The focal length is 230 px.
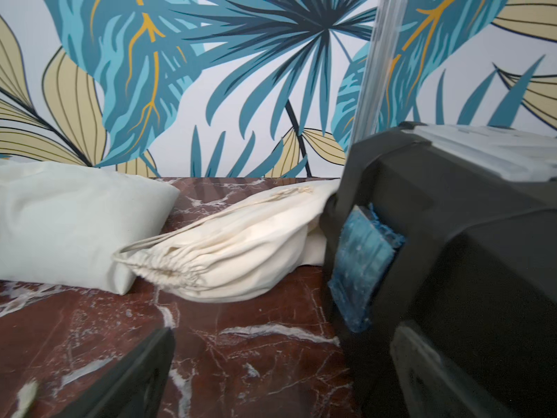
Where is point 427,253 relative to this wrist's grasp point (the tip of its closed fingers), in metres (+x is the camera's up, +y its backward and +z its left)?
(0.031, -0.010, -0.065)

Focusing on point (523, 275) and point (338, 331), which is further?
point (338, 331)

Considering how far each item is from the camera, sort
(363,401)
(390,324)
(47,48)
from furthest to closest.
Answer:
(47,48) → (363,401) → (390,324)

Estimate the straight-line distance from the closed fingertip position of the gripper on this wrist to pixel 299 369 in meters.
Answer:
0.141

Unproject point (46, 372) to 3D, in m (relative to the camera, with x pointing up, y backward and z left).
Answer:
(-0.123, -0.194, 0.187)

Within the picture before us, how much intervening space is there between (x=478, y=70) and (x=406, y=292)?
0.315 metres

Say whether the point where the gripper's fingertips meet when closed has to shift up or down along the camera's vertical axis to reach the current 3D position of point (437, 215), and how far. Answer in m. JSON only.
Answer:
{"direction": "up", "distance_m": 0.046}

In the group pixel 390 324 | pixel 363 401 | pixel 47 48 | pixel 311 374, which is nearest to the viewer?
pixel 390 324

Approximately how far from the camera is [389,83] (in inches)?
17.53

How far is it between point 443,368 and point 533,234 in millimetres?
56

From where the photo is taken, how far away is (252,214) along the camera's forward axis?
0.680ft

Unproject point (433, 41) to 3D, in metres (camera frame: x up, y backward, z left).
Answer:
(0.233, -0.341, -0.232)

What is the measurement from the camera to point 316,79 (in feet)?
1.511

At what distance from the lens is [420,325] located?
11.6 centimetres

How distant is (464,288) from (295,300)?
0.192 m

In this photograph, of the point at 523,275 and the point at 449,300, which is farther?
the point at 449,300

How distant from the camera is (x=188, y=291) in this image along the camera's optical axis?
176mm

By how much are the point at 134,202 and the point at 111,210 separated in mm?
26

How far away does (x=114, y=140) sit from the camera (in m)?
0.447

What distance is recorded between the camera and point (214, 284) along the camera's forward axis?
174 mm

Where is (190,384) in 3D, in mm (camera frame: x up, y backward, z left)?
(-133, -194, 71)

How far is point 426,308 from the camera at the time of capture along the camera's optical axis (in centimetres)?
11.2

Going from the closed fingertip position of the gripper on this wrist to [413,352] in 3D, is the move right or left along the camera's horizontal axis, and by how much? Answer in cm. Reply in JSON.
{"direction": "right", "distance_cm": 4.5}

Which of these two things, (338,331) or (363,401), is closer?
(363,401)

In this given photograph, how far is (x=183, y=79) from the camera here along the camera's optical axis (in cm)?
42.2

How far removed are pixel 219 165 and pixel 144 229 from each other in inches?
10.57

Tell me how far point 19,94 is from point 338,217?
0.545 metres
